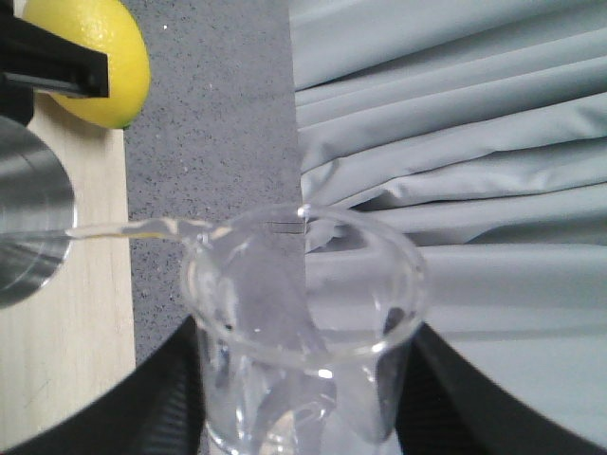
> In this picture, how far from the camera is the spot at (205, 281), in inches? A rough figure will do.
The spot at (205, 281) sits about 4 in away.
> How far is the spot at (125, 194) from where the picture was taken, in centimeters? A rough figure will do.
Roughly 34 cm from the viewpoint.
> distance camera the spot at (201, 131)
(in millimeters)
Estimated at 457 mm.
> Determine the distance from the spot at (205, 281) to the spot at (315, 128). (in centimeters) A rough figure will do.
Straight line: 55 cm.
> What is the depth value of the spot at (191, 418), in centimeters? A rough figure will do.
The depth is 9 cm.
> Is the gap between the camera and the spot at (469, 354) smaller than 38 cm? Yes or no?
no
